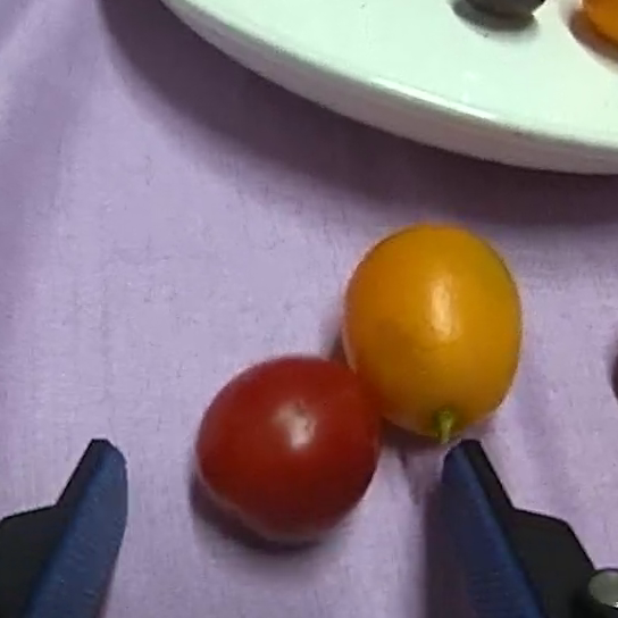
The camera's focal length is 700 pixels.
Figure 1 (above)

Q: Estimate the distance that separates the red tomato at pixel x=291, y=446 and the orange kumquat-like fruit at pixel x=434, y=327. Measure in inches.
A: Roughly 1.3 inches
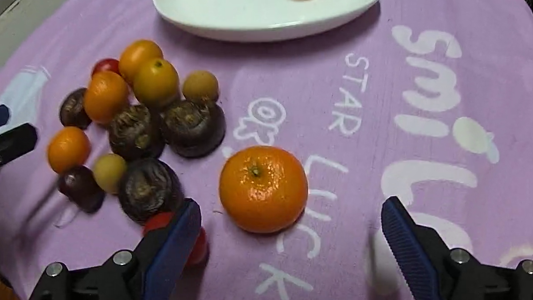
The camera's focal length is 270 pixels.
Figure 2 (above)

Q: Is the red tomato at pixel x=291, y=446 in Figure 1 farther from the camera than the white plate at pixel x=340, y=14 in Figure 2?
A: No
